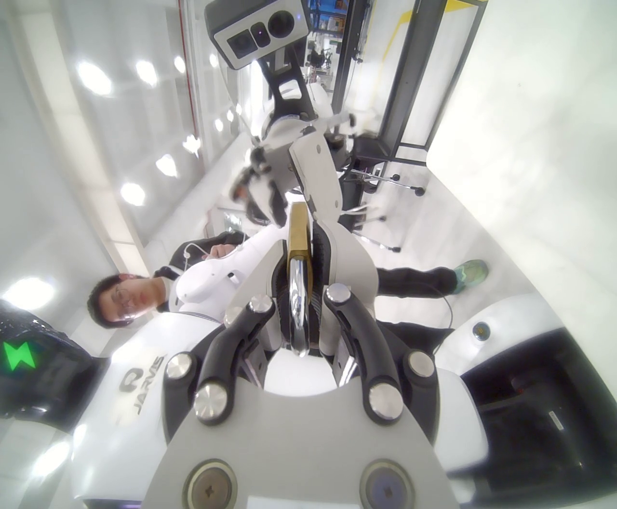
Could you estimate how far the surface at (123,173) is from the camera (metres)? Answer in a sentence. The depth is 3.28 m.
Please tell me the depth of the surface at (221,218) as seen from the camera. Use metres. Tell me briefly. Roughly 4.58 m from the viewpoint.
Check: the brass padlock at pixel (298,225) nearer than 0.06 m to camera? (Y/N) N.
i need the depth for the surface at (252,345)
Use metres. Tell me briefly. About 0.08 m.
